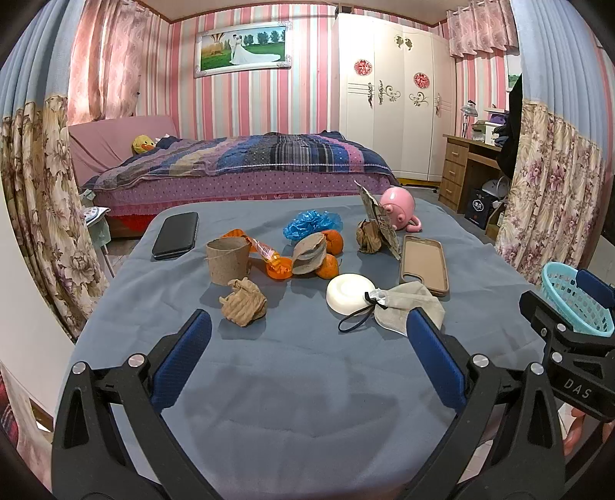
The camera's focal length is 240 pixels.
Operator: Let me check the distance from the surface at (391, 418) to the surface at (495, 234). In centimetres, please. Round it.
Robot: Around 198 centimeters.
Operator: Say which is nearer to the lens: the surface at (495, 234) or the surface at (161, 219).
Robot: The surface at (161, 219).
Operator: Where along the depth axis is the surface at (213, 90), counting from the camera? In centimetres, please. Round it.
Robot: Around 255 centimeters.
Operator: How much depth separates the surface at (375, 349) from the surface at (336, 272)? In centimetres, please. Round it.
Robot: Around 11 centimeters.
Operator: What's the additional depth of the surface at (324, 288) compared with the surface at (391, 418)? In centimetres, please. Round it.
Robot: Around 15 centimeters.
